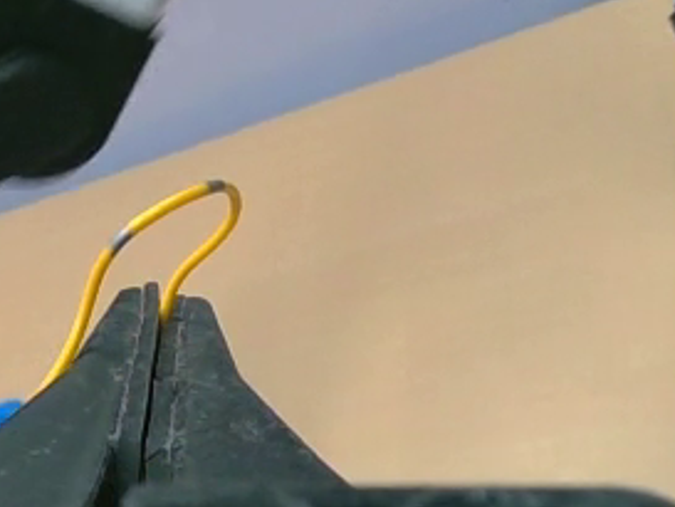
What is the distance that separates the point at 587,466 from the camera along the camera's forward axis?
18.73 inches

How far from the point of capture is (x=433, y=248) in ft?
2.056

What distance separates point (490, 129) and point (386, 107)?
0.106m

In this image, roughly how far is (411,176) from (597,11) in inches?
7.57

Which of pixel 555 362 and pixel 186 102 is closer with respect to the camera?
pixel 555 362

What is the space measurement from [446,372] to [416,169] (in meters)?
0.189

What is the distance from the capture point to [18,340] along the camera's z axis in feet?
2.487

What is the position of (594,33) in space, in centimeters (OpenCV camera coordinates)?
(18.2, -15.9, 71.6)

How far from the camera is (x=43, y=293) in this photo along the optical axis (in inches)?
31.32

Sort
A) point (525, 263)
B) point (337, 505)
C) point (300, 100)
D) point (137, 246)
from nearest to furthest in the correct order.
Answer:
point (337, 505) → point (525, 263) → point (137, 246) → point (300, 100)

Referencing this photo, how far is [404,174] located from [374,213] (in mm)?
39

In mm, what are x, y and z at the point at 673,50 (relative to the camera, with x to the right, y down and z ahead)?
(219, -134, 663)

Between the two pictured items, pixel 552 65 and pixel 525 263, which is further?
pixel 552 65

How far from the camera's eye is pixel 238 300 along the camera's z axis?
26.54 inches

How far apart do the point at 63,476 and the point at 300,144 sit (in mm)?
711

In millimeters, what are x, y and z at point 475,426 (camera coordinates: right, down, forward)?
(70, 88, 517)

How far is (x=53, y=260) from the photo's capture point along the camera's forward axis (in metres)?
0.824

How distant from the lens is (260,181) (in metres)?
0.768

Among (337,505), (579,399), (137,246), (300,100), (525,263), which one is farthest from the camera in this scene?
(300,100)

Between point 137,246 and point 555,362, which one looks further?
point 137,246

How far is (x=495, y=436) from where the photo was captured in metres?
0.509

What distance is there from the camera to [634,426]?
0.480 meters

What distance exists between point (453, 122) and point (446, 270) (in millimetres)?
150
